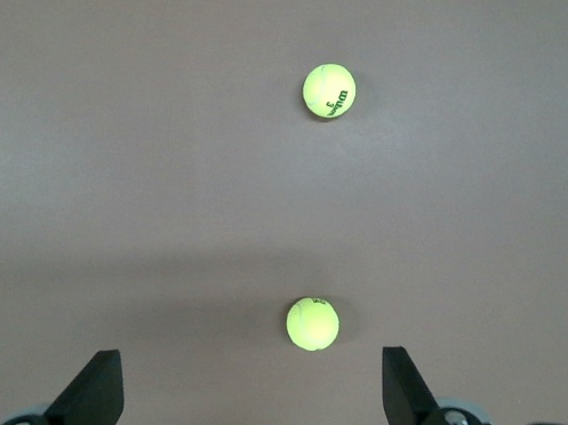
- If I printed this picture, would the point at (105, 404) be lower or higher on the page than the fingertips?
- lower
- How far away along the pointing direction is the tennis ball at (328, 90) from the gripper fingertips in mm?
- 410 millimeters
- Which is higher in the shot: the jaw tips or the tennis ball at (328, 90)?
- the tennis ball at (328, 90)
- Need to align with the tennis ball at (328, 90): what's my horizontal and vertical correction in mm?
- 73 millimeters right and 144 millimeters up
